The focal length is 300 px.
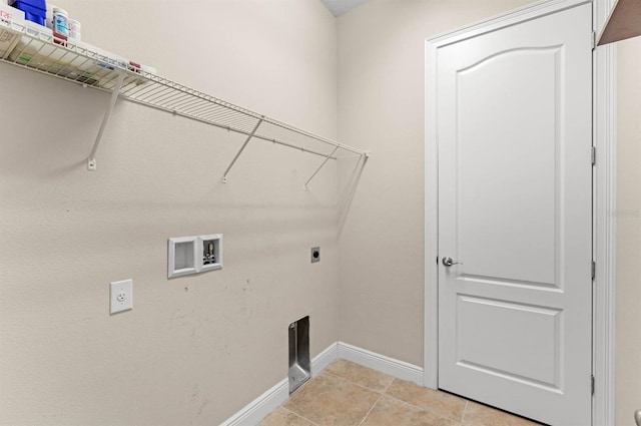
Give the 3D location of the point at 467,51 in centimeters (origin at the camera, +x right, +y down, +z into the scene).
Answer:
(93, -102, 189)

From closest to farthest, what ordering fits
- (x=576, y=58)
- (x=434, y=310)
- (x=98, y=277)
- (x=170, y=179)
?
(x=98, y=277) → (x=170, y=179) → (x=576, y=58) → (x=434, y=310)

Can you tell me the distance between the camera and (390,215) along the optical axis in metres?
2.20

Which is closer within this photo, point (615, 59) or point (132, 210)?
point (132, 210)

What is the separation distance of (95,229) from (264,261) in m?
0.88

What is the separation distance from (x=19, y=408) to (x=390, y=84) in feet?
8.08

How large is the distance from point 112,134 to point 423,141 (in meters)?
1.76

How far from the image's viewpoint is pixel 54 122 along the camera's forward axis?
98cm

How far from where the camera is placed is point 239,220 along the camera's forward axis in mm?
1617

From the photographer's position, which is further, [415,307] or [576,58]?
[415,307]

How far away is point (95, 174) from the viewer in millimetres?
1070

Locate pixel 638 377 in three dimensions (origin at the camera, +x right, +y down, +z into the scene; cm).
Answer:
(121, 62, 113)

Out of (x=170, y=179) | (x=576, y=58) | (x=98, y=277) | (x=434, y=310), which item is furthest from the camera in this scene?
(x=434, y=310)

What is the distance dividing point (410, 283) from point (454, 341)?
0.45m

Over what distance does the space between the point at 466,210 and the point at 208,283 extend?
1.59 m

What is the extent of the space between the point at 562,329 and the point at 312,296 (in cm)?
149

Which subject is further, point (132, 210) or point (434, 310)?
point (434, 310)

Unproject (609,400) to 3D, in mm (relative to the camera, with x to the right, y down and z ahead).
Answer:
(1481, 960, 1526)

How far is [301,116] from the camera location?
6.78ft

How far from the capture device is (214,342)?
149 cm

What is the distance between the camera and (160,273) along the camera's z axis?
1.27 m

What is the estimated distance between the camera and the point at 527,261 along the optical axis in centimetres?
173

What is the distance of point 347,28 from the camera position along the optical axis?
2.39 m
